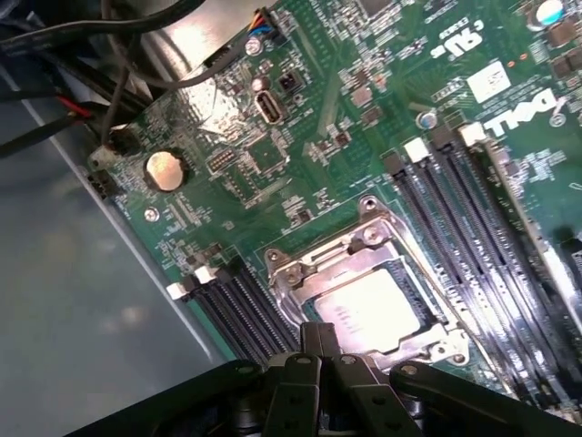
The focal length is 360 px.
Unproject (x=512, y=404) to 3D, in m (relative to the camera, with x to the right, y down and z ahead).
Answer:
(0.051, 0.042, 0.081)

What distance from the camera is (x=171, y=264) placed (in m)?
0.20

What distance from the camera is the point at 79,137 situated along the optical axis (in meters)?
0.20

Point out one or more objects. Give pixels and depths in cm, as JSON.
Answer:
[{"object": "green motherboard", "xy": [300, 155], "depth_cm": 16.9}, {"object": "cpu", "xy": [373, 309], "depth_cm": 17.8}]

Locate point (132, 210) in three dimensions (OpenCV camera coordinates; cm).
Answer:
(-8.8, -0.7, 19.8)

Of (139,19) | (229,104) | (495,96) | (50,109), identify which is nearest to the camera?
(139,19)

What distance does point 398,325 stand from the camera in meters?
0.18

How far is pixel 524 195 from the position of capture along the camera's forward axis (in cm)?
15.6

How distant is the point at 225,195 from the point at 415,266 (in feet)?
0.33

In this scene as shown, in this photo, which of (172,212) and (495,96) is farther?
(172,212)

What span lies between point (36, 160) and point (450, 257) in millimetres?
203

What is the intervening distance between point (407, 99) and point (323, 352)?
0.11m

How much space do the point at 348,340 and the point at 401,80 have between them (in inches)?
5.01

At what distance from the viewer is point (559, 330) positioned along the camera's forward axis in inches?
6.55

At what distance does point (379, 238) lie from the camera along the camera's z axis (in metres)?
0.17

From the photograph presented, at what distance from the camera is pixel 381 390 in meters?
0.09

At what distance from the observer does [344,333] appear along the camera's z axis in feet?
0.61

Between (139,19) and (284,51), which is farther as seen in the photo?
(284,51)
